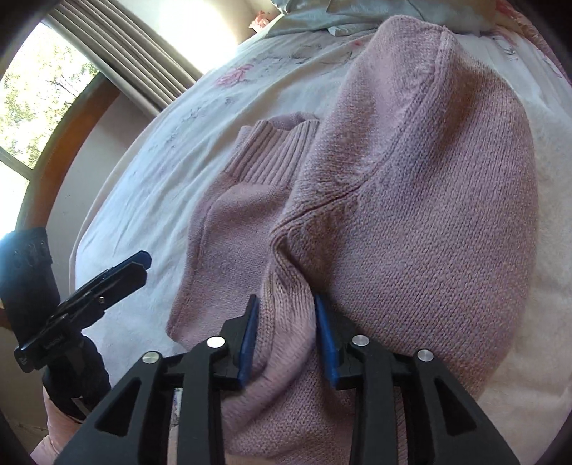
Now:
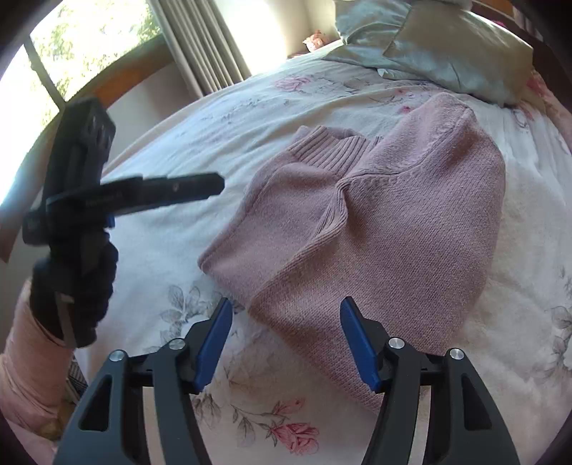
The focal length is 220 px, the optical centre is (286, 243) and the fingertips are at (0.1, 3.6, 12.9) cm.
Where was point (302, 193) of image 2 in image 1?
[249, 229]
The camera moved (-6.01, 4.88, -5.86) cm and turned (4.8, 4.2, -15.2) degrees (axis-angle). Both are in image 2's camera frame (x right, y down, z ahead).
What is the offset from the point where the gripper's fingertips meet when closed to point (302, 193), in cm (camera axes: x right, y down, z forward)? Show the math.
Same point in image 1: (249, 229)
Lens distortion: small
With the camera's turn undone = (249, 229) rotated by (-4.8, -4.2, 15.2) degrees = (235, 236)
Disparity in x = 235 - 302 = -67 px
Pixels from centre = 235 - 286 = -51 px
Depth = (focal length * move right - pixels from centre * move ahead) / disparity = (220 * (-6.01) - (-51) * (-5.86)) / (-67) = (-1322.2 - 298.86) / (-67) = -1621.06 / (-67) = 24.2 cm
Right of the camera ~ 1.9 cm
Down from the camera ~ -5.6 cm
Offset = (right, down, depth) - fingertips = (1.9, -5.6, 24.2) - (0.1, 3.6, 12.9) = (1.8, -9.2, 11.3) cm
Would closing now pinch that exact spot? no
